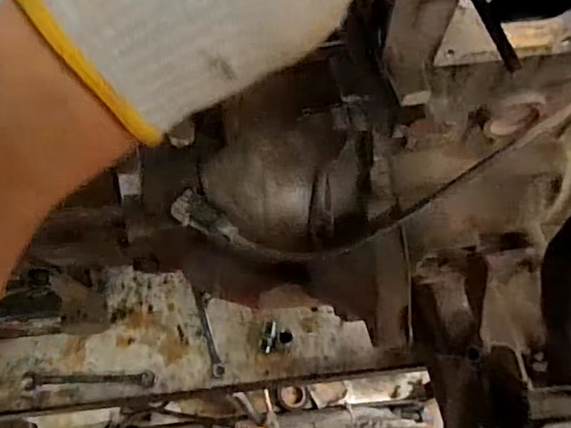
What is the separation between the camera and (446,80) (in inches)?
14.52

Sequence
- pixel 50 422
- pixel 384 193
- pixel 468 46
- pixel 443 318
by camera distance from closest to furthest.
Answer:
pixel 468 46
pixel 384 193
pixel 443 318
pixel 50 422

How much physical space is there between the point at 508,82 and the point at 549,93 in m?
0.03

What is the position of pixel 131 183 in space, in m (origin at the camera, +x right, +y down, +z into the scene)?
(-0.119, -0.023, 0.398)

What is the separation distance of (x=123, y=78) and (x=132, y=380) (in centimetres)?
59.5

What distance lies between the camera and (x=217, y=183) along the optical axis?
1.295ft

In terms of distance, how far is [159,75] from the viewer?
0.509 feet

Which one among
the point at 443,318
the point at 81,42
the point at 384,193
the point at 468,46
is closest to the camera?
the point at 81,42

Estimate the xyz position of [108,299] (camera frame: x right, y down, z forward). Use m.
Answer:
(-0.241, 0.116, 0.711)

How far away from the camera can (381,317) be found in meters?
0.40

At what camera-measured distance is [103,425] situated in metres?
1.06

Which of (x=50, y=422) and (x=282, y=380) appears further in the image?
(x=50, y=422)

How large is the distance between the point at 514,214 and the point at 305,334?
330 millimetres

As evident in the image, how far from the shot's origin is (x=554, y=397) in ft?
1.72

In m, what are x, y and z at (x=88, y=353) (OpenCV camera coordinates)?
(-0.256, 0.180, 0.677)

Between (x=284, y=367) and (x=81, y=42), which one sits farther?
(x=284, y=367)

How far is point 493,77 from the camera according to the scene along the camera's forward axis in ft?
1.25

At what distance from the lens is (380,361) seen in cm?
71.6

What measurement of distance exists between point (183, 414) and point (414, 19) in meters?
1.00

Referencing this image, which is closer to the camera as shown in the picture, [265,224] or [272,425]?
[265,224]

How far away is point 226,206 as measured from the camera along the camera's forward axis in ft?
1.30

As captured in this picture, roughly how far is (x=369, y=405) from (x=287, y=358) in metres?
0.50

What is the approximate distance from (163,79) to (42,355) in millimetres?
624
